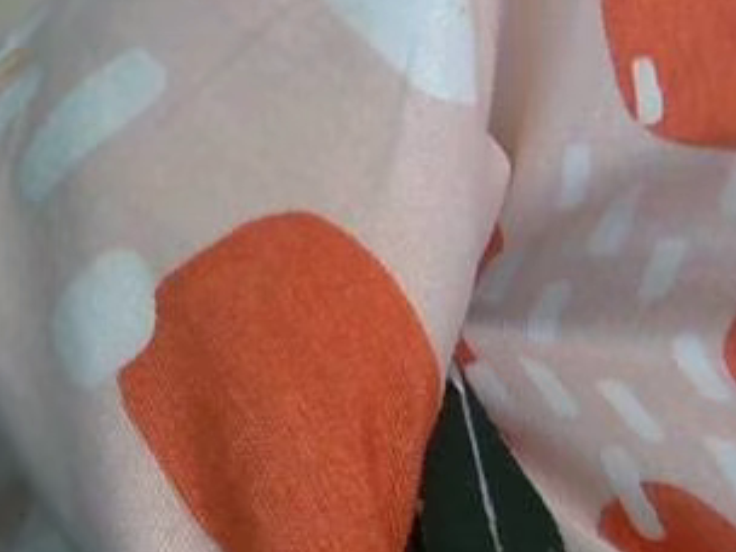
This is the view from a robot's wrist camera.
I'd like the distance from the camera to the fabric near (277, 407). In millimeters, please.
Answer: ~72 mm.
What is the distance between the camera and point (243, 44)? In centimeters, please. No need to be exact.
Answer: ~10 cm.
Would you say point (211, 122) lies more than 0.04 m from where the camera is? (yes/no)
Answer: Yes.
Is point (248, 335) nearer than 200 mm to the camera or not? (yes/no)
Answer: Yes.
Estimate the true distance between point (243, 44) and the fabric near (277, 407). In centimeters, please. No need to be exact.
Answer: ~4 cm.
